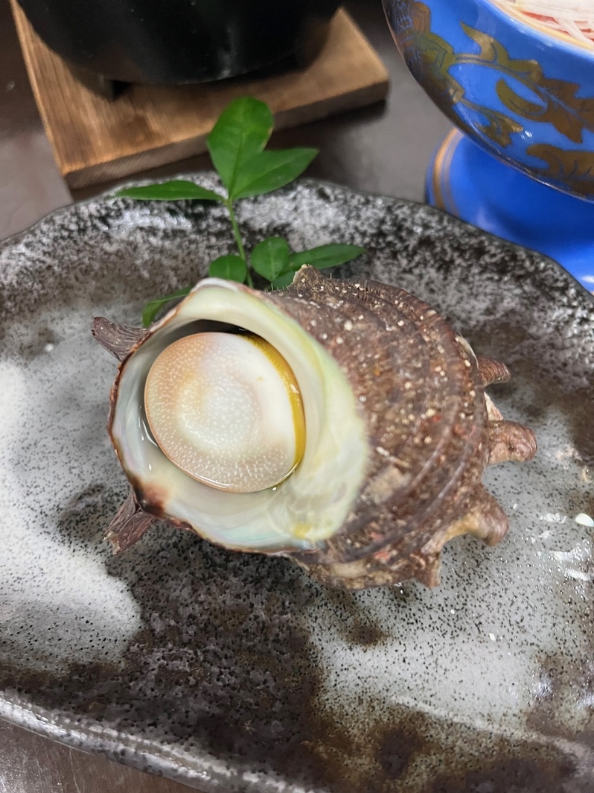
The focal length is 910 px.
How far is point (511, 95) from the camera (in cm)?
19.3
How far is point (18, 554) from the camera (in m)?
0.222
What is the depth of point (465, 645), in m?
0.212
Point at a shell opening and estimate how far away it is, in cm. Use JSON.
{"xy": [322, 431], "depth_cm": 19.0}
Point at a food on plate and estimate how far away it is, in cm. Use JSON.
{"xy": [311, 429], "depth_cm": 19.5}
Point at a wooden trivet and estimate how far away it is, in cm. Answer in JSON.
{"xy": [185, 108], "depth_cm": 30.5}
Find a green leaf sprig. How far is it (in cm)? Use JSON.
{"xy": [247, 182], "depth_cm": 23.1}
